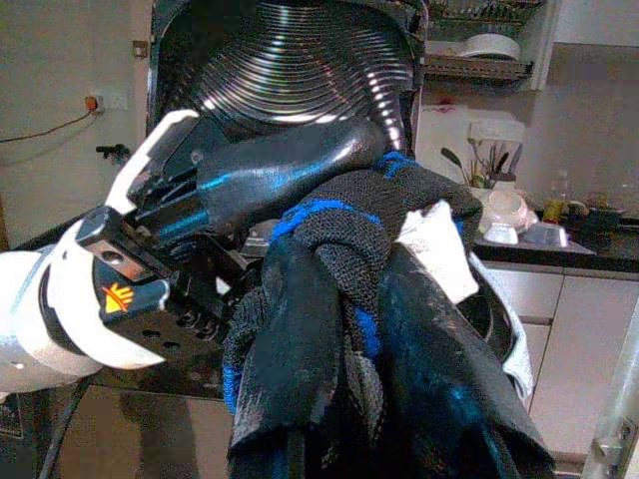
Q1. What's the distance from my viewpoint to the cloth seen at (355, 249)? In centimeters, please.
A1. ~7.7 cm

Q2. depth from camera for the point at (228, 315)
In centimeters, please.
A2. ~15.3 cm

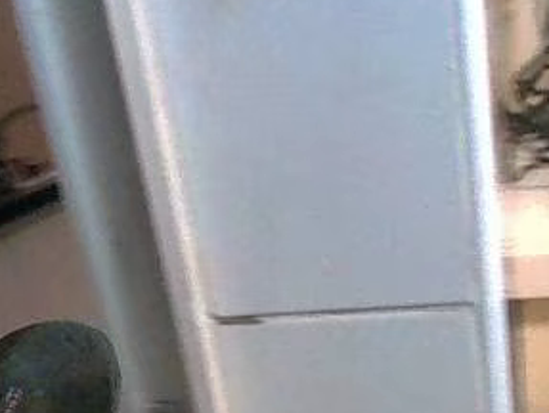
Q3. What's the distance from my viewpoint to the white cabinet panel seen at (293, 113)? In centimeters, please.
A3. ~30.9 cm

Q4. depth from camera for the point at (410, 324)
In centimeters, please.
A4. ~32.1 cm

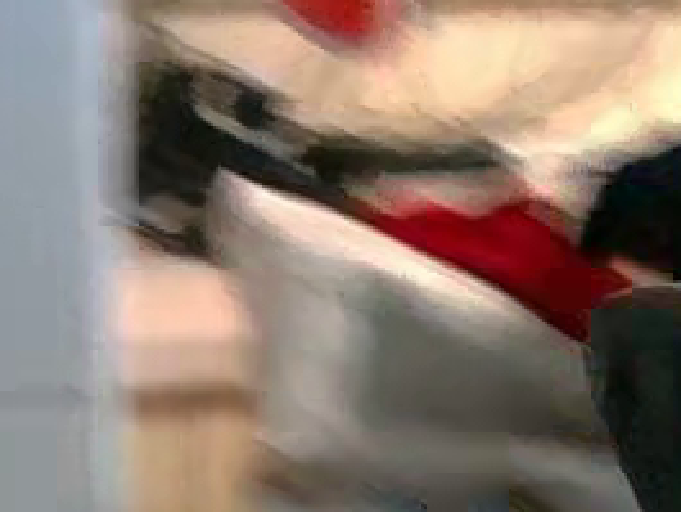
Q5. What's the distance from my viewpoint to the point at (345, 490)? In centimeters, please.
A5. ~36.6 cm

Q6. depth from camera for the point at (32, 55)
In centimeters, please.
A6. ~33.1 cm

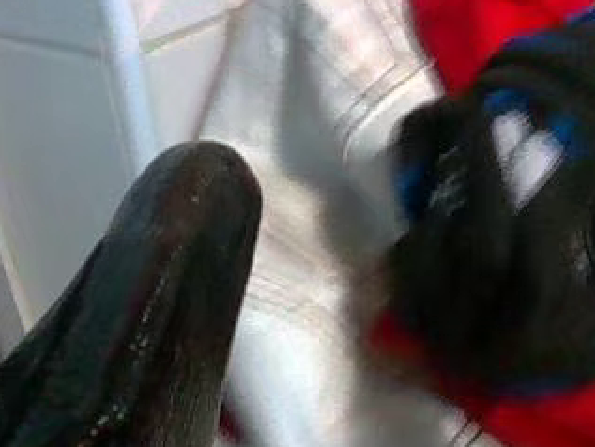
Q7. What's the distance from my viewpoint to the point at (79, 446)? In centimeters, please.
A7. ~6.0 cm

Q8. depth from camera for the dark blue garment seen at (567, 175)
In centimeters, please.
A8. ~16.5 cm

